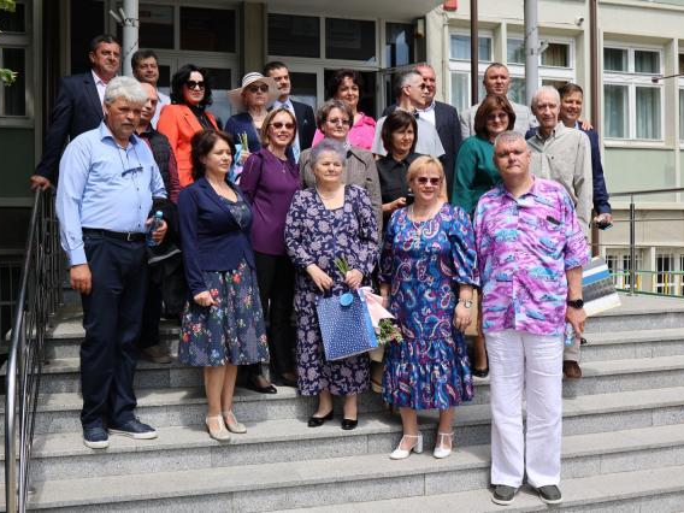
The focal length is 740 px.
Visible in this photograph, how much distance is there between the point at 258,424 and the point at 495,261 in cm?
169

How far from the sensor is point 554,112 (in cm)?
504

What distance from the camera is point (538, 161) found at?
16.3 ft

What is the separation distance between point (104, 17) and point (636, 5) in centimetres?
862

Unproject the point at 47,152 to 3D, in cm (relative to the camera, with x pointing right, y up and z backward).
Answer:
(-183, 65, -459)

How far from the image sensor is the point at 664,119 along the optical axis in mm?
13175

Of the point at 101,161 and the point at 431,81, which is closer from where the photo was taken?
the point at 101,161

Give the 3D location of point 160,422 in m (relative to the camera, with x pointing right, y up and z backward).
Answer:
(-1.05, -0.96, -4.29)

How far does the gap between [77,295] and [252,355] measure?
2.72 m

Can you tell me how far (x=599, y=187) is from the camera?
5612mm

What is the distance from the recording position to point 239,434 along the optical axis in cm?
422

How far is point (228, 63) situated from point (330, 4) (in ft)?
5.37

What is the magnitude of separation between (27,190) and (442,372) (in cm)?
720

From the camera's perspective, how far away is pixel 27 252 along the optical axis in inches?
155

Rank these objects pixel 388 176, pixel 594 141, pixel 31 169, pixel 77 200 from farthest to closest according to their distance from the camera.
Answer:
pixel 31 169 > pixel 594 141 > pixel 388 176 > pixel 77 200

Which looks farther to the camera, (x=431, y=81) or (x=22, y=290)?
(x=431, y=81)

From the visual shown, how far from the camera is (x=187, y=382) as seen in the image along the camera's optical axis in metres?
4.59

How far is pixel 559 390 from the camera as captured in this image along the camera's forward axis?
3974 millimetres

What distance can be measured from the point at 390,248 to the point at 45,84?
6.71m

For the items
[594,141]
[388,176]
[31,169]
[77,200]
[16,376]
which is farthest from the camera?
[31,169]

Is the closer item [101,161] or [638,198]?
[101,161]

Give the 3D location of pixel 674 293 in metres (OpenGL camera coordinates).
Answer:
(5.65, -0.62, -12.65)

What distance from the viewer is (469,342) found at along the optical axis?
17.5 ft
